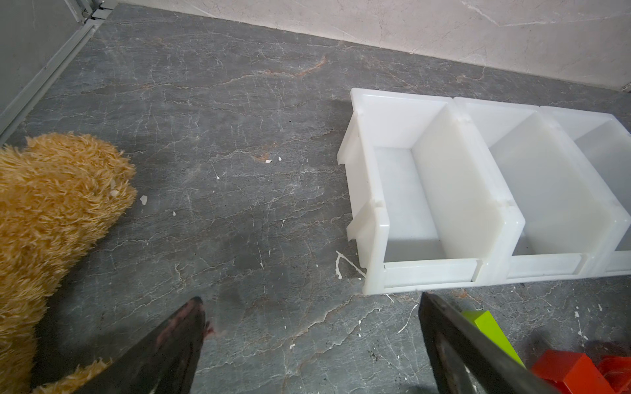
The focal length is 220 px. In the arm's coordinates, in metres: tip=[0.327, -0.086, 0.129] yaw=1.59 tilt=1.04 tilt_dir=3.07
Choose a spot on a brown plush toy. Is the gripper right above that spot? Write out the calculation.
Brown plush toy: at (66, 192)
Going straight down, the gripper lands at: (294, 327)
Gap right in the image ≈ -0.153 m
Gap up in the image ≈ 0.065 m
Image right, in the arm's axes = (cos(yaw), sin(yaw)) = (cos(1.59), sin(1.59)) = (-0.019, 1.000)
Image up, in the arm's axes = (-sin(yaw), cos(yaw)) = (-1.000, -0.019)
Move = gap right × image right + gap up × image up = -0.153 × (-0.019, 1.000) + 0.065 × (-1.000, -0.019) = (-0.062, -0.154) m
New position = tip + move = (0.327, -0.086) + (-0.062, -0.154) = (0.265, -0.240) m
Distance to move = √((-0.062)² + (-0.154)²) = 0.166 m
Lined up (within 0.02 m)? 0.166 ≥ 0.02, so no
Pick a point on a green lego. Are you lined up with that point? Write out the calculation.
Green lego: at (480, 317)
Going straight down, the gripper lands at: (294, 327)
Gap right in the image ≈ 0.159 m
Gap up in the image ≈ 0.006 m
Image right, in the arm's axes = (cos(yaw), sin(yaw)) = (cos(1.59), sin(1.59)) = (-0.019, 1.000)
Image up, in the arm's axes = (-sin(yaw), cos(yaw)) = (-1.000, -0.019)
Move = gap right × image right + gap up × image up = 0.159 × (-0.019, 1.000) + 0.006 × (-1.000, -0.019) = (-0.009, 0.159) m
New position = tip + move = (0.327, -0.086) + (-0.009, 0.159) = (0.318, 0.073) m
Distance to move = √((-0.009)² + 0.159²) = 0.159 m
Lined up (within 0.02 m)? 0.159 ≥ 0.02, so no
